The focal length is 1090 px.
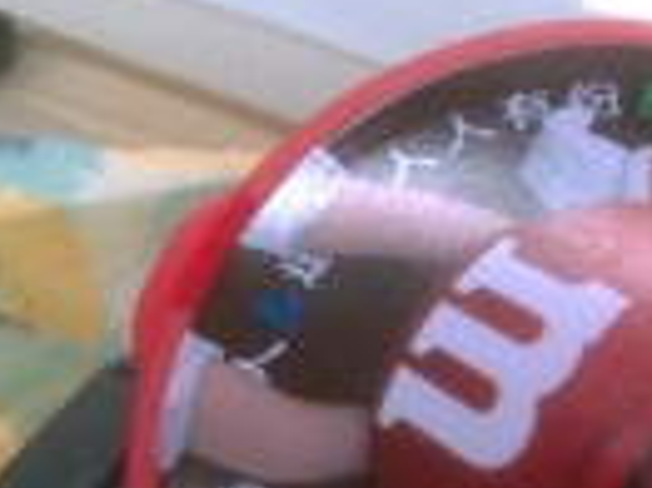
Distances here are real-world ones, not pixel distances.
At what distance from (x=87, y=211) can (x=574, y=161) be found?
12.2cm

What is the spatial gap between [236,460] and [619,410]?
26 millimetres

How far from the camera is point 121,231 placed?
0.186 m

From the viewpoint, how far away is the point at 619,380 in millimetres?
69

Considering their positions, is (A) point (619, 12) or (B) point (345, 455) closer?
(B) point (345, 455)

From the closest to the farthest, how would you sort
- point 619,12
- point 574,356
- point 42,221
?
point 574,356
point 42,221
point 619,12

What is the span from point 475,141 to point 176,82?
29.4 centimetres

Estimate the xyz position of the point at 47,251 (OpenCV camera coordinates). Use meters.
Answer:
(-0.045, 0.002, 0.186)

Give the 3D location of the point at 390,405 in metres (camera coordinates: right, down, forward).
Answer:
(0.004, 0.011, 0.072)

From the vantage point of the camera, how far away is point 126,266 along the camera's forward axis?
189 millimetres

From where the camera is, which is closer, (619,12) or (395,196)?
(395,196)

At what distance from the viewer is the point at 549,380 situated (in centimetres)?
7.0

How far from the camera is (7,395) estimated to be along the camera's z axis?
0.642 feet

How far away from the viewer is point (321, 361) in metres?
0.073

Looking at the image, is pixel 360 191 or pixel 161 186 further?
pixel 161 186

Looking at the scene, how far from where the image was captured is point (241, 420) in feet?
0.239

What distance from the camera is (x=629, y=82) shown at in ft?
0.252

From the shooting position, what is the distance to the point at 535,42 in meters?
0.079

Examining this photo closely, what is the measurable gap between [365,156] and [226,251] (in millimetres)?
12

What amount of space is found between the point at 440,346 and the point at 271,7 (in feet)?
0.881

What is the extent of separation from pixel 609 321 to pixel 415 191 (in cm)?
1.6

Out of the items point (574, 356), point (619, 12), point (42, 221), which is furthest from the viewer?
point (619, 12)

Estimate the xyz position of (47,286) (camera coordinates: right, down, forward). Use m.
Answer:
(-0.046, 0.007, 0.190)
